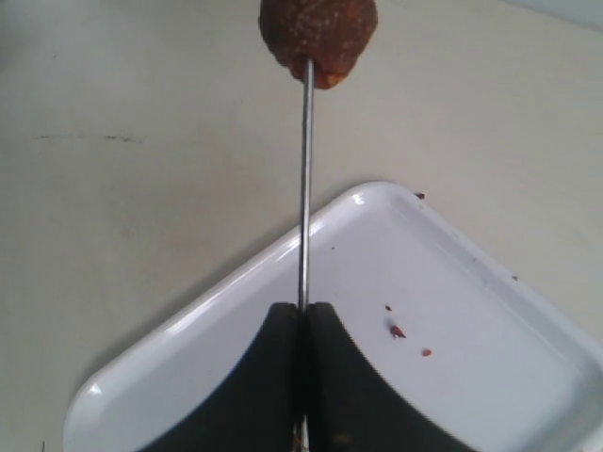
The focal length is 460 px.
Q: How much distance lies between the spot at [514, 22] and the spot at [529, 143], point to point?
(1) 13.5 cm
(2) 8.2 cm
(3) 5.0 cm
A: 1
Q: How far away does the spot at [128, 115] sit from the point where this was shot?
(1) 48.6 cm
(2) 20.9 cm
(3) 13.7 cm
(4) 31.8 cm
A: 1
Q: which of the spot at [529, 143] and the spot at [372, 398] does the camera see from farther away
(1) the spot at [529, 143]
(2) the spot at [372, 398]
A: 1
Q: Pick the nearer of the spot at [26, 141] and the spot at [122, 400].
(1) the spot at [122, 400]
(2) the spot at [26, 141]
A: 1
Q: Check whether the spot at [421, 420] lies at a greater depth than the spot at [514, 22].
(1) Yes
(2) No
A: 2
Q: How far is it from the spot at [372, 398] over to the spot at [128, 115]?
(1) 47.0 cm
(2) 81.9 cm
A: 1
